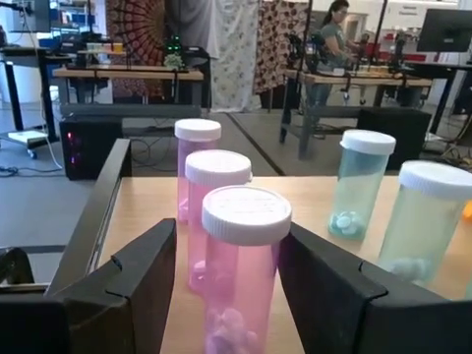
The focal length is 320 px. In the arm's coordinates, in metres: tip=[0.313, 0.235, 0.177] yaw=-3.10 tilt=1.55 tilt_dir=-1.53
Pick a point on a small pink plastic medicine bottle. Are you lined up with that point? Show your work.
Small pink plastic medicine bottle: at (245, 265)
Where the gripper would land, going straight down: (232, 235)
Gap right in the image ~ 0.002 m
Gap up in the image ~ -0.022 m
Image right, in the arm's axes = (cos(yaw), sin(yaw)) = (cos(-3.10), sin(-3.10)) = (-0.999, -0.042)
Image up, in the arm's axes = (-sin(yaw), cos(yaw)) = (0.042, -0.999)
Move = gap right * image right + gap up * image up = 0.002 * (-0.999, -0.042) + (-0.022) * (0.042, -0.999) = (-0.003, 0.022) m
New position = tip + move = (0.313, 0.235) + (-0.003, 0.022) = (0.310, 0.257) m
Distance to move = sqrt((-0.003)**2 + 0.022**2) = 0.022 m
Lined up (within 0.02 m)? 0.022 >= 0.02, so no
